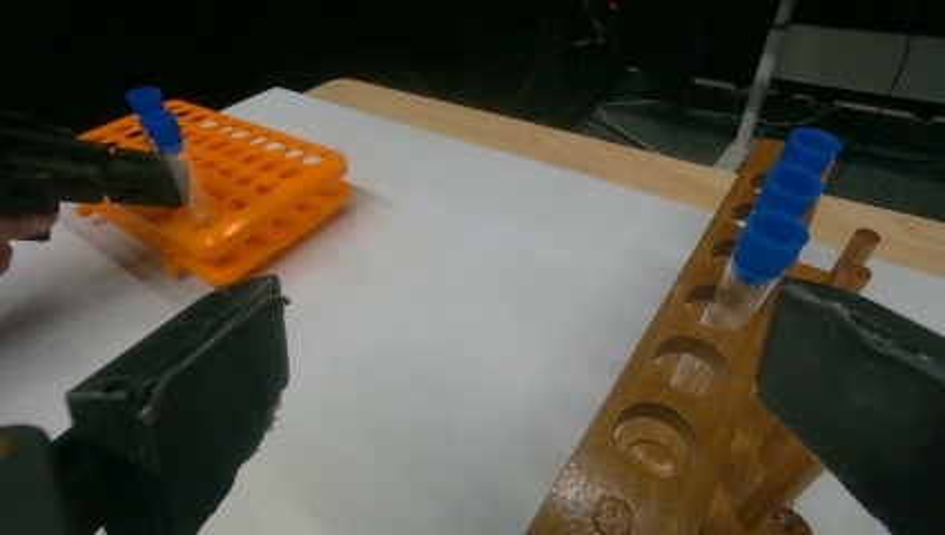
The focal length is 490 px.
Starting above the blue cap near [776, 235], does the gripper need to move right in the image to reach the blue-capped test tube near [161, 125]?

No

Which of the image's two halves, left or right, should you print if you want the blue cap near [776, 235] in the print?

Right

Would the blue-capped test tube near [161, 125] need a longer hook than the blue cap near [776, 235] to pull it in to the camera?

Yes

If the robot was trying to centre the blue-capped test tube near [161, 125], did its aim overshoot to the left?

No

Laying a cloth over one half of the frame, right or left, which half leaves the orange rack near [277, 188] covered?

Left

